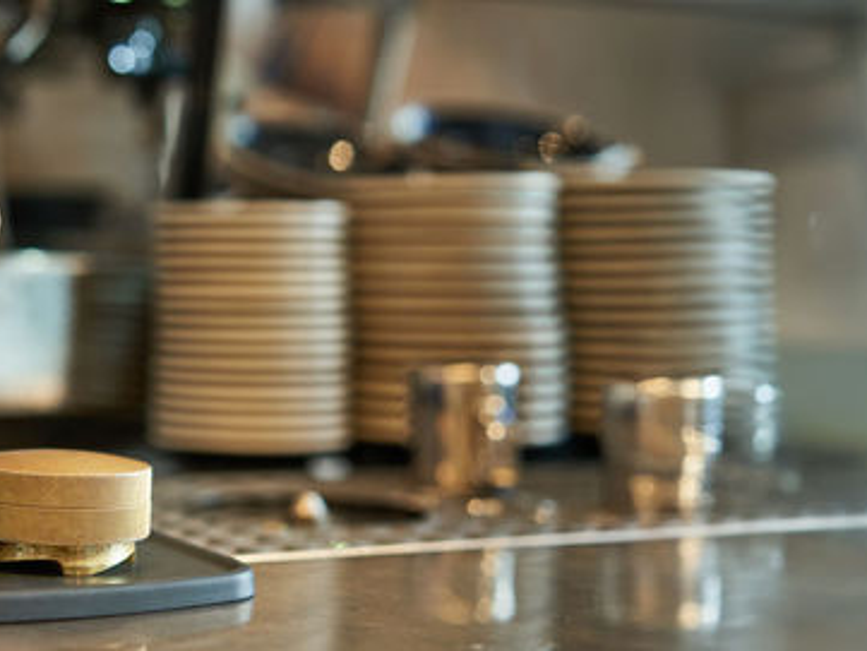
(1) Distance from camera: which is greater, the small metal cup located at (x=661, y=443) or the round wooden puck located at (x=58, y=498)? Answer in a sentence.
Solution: Between the small metal cup located at (x=661, y=443) and the round wooden puck located at (x=58, y=498), the object deeper in the scene is the small metal cup.
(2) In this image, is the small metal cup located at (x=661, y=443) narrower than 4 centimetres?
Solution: no
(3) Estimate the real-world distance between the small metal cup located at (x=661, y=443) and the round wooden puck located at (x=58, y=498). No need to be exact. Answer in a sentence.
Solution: The small metal cup located at (x=661, y=443) and the round wooden puck located at (x=58, y=498) are 38 centimetres apart.
